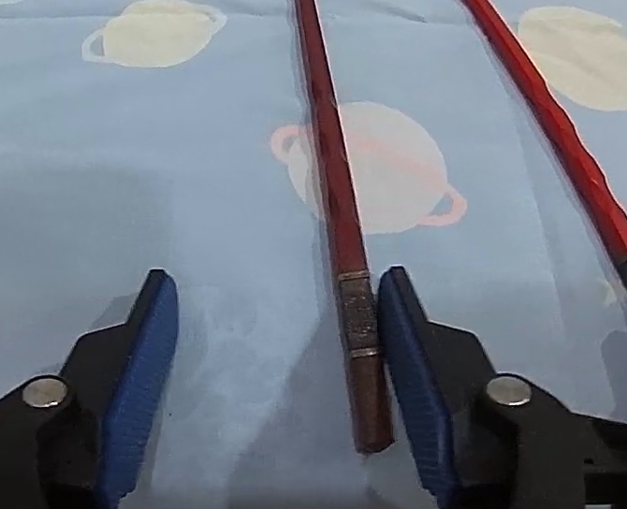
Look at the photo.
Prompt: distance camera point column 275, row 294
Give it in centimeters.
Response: Around 13.4 cm.

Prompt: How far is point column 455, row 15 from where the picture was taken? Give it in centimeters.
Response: Approximately 18.1 cm.

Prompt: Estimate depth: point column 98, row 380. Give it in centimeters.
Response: Around 8.5 cm.

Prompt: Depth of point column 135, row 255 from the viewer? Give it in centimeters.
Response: 13.6 cm.

